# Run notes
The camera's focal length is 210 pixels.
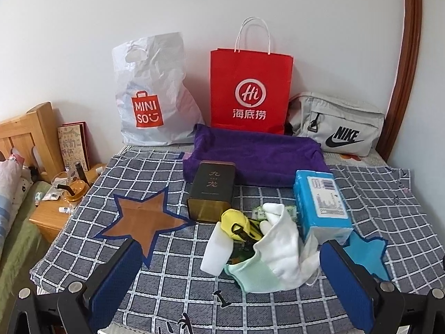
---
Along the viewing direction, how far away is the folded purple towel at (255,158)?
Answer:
58.0 cm
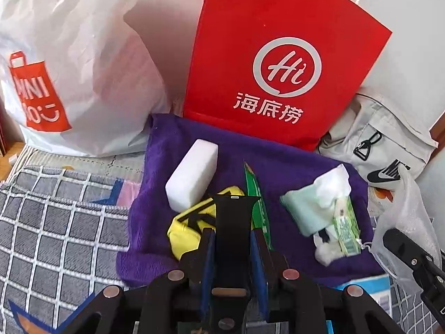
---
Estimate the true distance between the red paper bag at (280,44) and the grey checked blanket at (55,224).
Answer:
34.4 cm
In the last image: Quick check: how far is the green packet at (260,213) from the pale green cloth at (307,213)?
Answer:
7.8 cm
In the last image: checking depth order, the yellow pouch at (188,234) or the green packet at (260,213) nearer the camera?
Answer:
the yellow pouch
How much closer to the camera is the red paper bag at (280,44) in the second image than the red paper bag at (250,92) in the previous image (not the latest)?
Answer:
36.9 cm
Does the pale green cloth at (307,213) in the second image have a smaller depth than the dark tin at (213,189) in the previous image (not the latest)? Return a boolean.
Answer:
true
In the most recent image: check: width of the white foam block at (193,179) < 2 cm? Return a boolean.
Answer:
false
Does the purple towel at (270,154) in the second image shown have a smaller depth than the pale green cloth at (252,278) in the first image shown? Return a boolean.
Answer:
false
